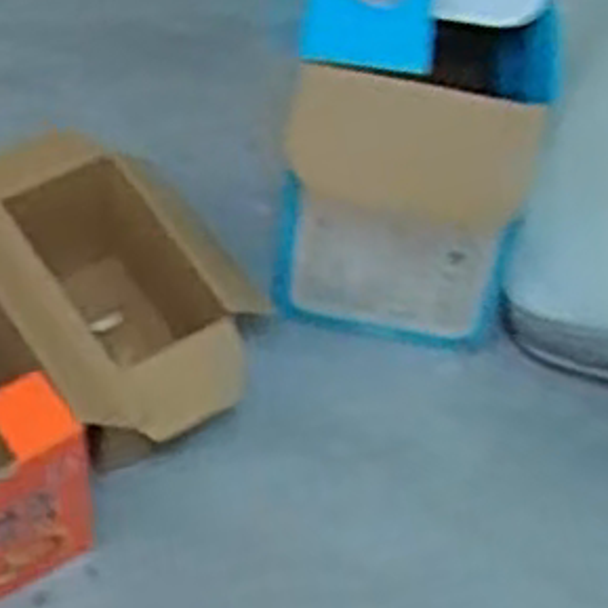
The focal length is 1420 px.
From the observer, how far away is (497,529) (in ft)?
4.608

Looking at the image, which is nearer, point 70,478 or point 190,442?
point 70,478

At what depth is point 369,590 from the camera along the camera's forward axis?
1372 millimetres

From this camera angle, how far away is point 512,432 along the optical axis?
144.8 cm

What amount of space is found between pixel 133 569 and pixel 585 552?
43.2 cm

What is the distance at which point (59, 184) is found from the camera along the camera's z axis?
1401 millimetres

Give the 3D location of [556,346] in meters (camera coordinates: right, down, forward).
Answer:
(0.256, 0.042, 1.471)

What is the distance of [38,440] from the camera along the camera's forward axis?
1210mm

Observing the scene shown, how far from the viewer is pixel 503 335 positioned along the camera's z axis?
4.894 ft

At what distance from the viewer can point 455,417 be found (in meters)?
1.455

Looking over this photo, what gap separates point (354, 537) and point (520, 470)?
0.179m

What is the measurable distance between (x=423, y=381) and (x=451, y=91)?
0.362m

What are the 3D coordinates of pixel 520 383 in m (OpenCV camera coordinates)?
(0.219, 0.080, 1.469)

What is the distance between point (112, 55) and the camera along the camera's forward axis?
5.621 ft

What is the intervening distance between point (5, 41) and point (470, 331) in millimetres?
680

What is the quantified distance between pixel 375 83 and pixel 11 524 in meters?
0.504

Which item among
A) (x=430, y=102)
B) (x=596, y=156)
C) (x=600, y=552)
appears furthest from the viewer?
(x=596, y=156)

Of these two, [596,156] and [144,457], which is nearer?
[144,457]

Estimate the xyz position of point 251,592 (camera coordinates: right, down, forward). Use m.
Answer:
(-0.051, 0.271, 1.355)

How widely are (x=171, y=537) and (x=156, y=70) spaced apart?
0.608 m

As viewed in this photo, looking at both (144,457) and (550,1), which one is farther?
(144,457)

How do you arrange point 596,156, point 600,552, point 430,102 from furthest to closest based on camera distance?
point 596,156 > point 600,552 > point 430,102

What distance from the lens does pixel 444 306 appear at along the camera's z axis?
4.783 feet
